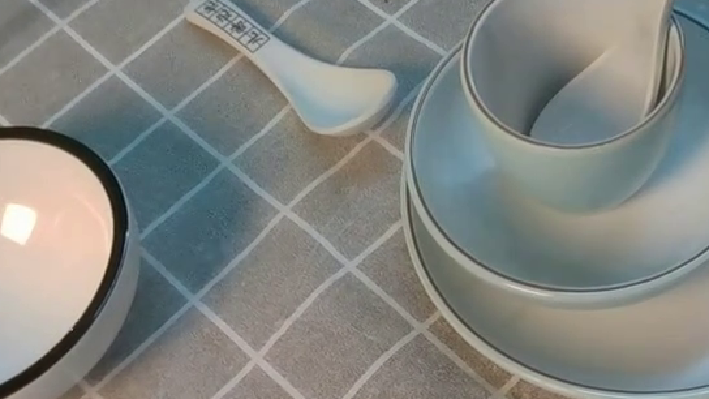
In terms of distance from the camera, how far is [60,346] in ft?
1.318

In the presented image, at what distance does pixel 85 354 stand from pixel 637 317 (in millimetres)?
188

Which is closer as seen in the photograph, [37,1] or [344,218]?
[344,218]

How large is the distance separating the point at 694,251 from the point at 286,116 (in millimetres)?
184

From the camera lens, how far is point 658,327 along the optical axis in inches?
15.81

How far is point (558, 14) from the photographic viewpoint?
40.1cm

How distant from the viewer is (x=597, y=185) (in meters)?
0.391

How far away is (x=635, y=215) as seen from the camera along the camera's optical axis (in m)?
0.418

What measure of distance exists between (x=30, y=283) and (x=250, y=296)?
0.259ft

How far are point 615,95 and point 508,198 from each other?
54 mm

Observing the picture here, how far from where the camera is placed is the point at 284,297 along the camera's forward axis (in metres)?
0.452

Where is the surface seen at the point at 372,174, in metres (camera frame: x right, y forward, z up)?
(0.007, 0.472, 0.010)

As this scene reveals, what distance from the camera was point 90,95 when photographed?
0.528 m

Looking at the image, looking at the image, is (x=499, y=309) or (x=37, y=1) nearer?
(x=499, y=309)

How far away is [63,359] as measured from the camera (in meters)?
0.401

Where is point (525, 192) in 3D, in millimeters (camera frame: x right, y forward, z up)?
(61, 415, 2)

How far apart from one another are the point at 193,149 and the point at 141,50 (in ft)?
0.207

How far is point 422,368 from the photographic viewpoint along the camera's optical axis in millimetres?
423

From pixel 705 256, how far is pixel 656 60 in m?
0.067

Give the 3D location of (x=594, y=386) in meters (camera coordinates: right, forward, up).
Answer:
(0.080, 0.390, -0.063)

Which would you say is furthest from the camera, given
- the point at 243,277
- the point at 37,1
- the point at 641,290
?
the point at 37,1

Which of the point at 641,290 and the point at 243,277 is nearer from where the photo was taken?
the point at 641,290

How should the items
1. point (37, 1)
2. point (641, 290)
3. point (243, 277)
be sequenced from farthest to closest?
point (37, 1)
point (243, 277)
point (641, 290)
